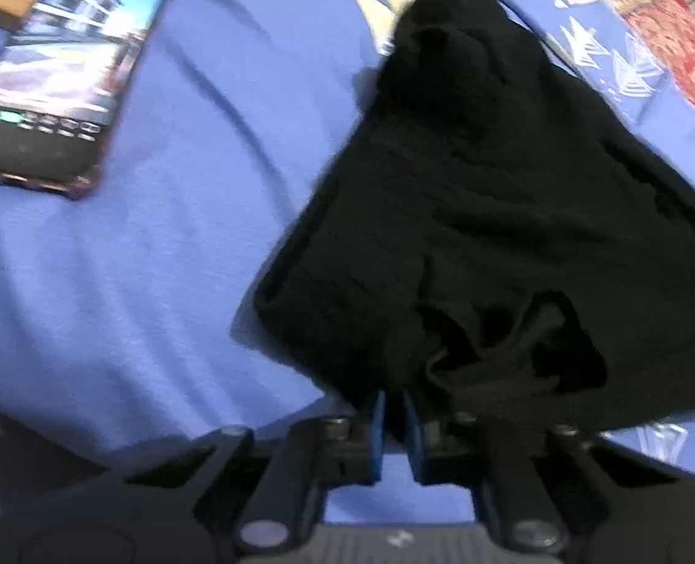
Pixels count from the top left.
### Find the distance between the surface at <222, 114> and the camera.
0.198 meters

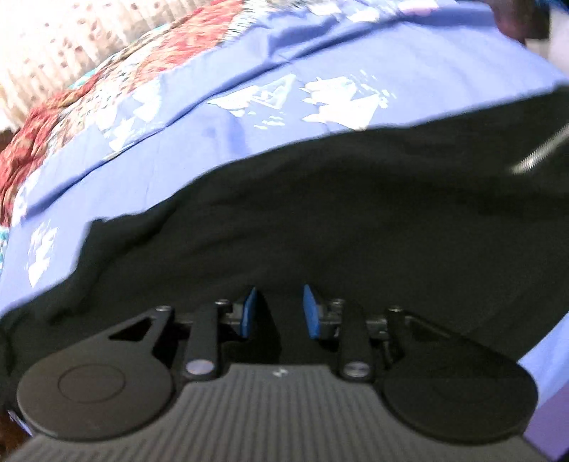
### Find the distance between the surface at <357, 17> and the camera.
0.362 meters

